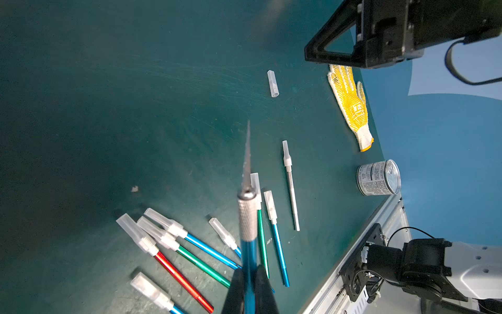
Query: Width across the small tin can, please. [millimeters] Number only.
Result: 93
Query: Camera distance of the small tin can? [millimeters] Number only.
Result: 385
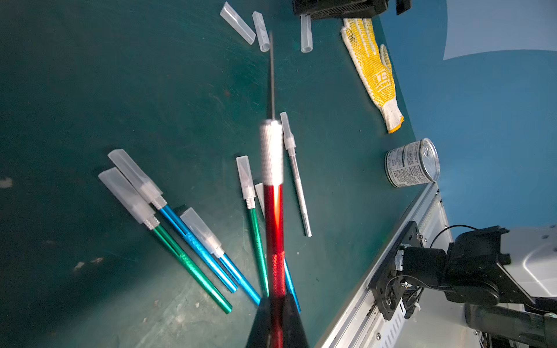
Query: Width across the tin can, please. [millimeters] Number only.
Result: 93
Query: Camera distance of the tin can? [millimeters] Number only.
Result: 335
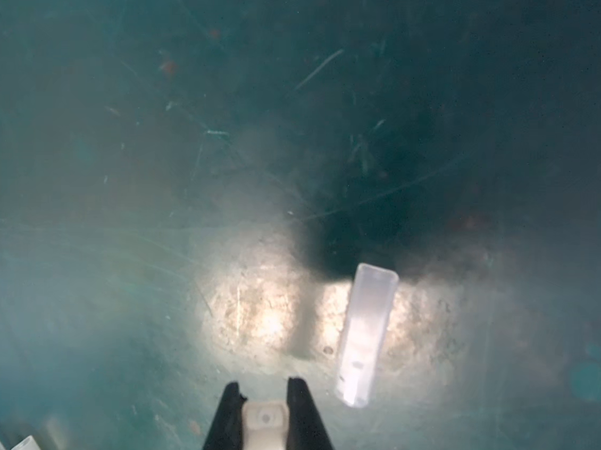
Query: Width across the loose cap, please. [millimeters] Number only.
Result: 13
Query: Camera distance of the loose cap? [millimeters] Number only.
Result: 109
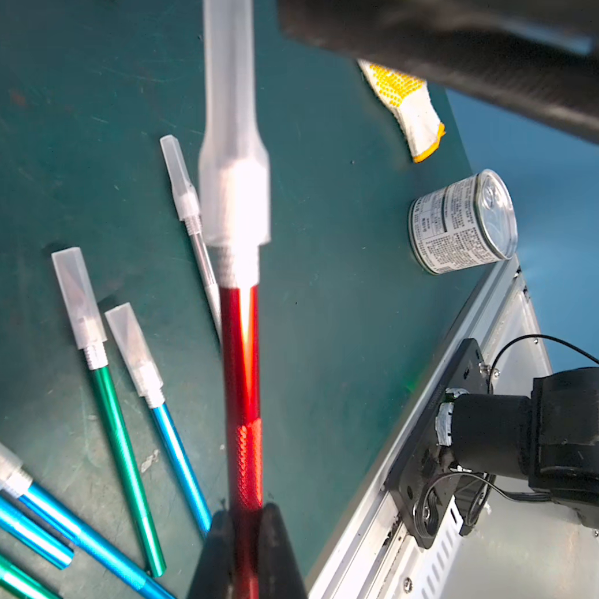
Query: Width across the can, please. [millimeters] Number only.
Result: 93
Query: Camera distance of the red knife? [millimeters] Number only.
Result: 76
